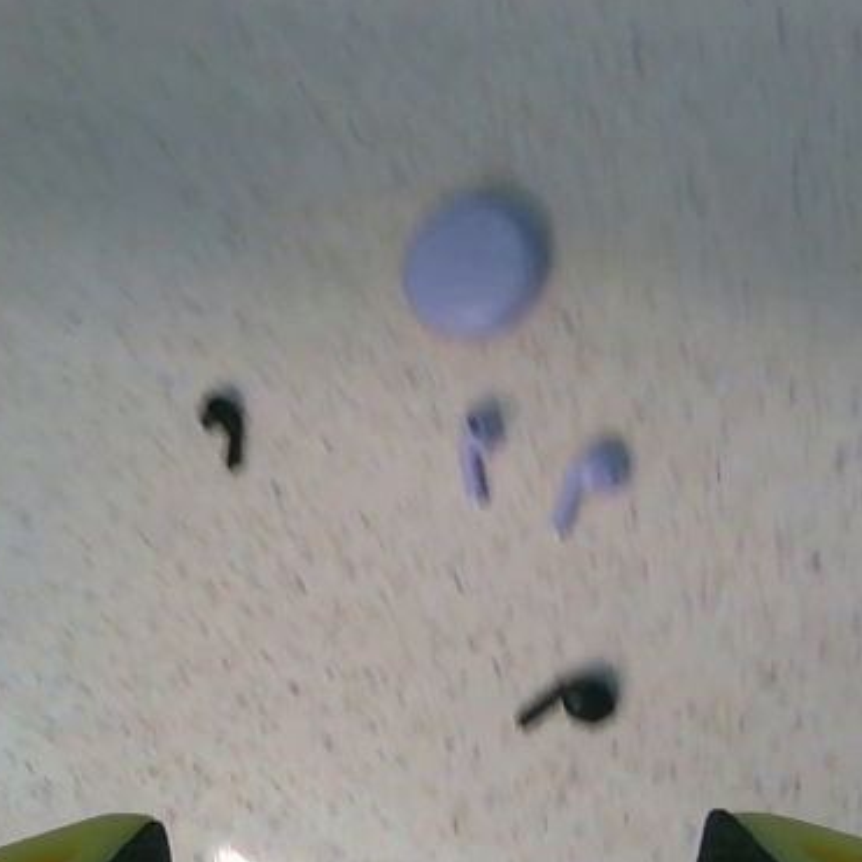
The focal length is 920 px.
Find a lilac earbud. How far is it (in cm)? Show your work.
Position in the image: (599, 469)
Opposite edges: (554, 510), (627, 448)
Apparent size = sqrt((627 - 554)**2 + (510 - 448)**2) = 96 px
Physical size ~ 3.1 cm
Depth = focal length * physical size / apparent size = 920 * 3.1 / 96 = 29.7 cm
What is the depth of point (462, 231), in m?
0.31
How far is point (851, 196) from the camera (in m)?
0.28
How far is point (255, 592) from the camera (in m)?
0.34
